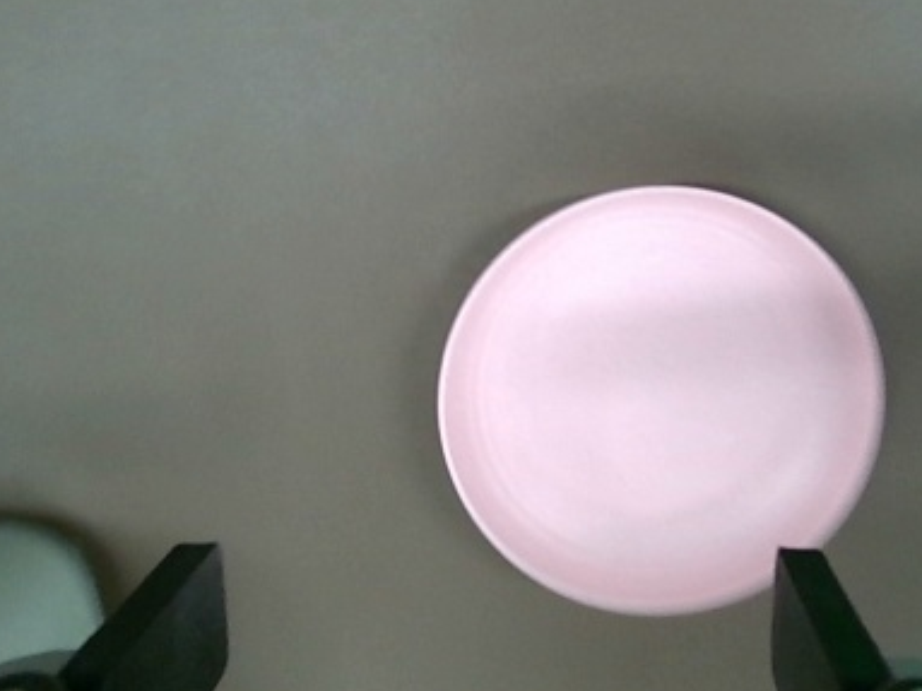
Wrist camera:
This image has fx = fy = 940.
Query: Along the line the hand is pointing, how far ahead of the fingertips does the pink plate at (658, 398) lie, in mm? Leave out the unit.
Result: 277
Query: What's the left-right separation from the fingertips to the pink plate at (658, 398), in mm?
Result: 58 right
